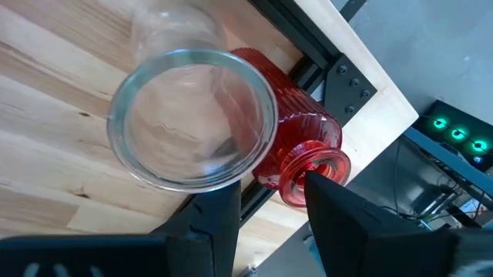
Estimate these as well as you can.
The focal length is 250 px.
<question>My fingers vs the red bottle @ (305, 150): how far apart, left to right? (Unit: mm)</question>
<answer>14 to the right</answer>
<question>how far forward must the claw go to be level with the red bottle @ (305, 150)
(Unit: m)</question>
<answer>0.011</answer>
